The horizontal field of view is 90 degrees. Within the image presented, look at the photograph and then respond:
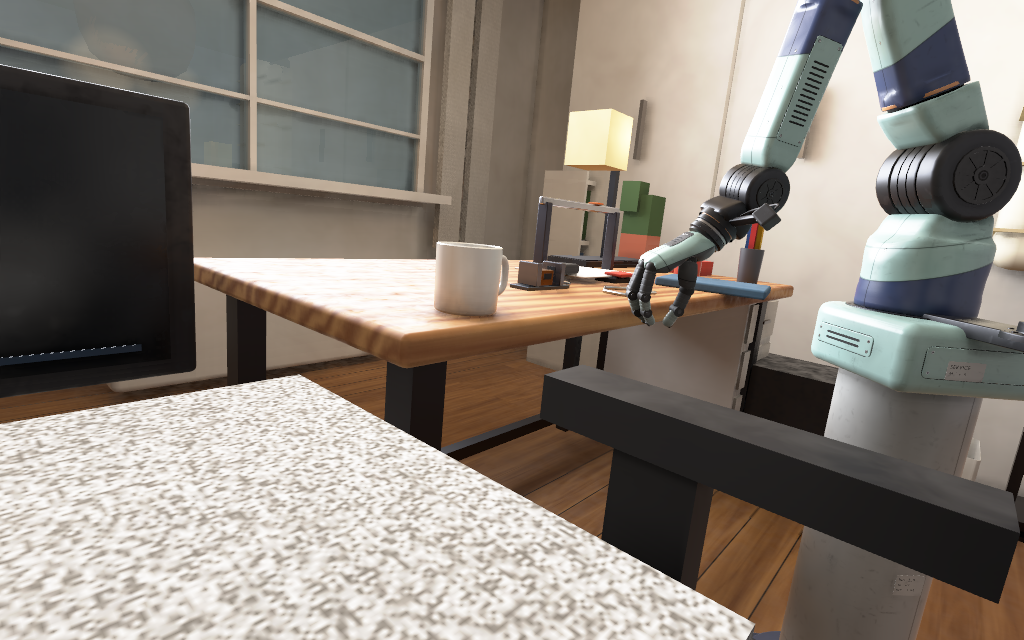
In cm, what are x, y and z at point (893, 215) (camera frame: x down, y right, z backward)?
(-15.4, 56.4, -75.8)

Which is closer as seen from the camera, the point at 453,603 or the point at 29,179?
the point at 453,603

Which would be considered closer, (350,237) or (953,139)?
(953,139)

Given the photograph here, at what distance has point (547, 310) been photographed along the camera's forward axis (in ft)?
2.554

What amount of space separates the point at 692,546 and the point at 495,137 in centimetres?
371.1

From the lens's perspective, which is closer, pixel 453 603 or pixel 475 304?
pixel 453 603

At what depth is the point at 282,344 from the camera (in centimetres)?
249.6

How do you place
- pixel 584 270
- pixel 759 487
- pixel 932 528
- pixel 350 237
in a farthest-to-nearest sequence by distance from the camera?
pixel 350 237 > pixel 584 270 > pixel 759 487 > pixel 932 528

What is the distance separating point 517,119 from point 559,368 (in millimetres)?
2000

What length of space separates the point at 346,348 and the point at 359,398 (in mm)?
481

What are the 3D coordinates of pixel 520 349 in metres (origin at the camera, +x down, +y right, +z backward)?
(0.205, 0.059, -3.564)

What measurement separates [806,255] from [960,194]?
5.831 feet

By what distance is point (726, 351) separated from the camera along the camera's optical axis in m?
1.728

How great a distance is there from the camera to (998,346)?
631mm

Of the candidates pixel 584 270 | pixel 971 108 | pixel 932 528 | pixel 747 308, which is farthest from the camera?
pixel 747 308

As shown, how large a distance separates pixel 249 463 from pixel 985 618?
179.8 cm

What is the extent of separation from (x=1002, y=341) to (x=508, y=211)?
3.601 metres

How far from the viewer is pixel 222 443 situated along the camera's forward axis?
12.25 inches

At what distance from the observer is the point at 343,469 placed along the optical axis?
0.294 m

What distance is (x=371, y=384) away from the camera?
2.578m

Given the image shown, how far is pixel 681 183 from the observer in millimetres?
2626

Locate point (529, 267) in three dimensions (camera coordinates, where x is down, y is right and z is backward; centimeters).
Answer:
(-10.2, 3.4, -99.5)

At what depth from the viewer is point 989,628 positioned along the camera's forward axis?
1.255 metres
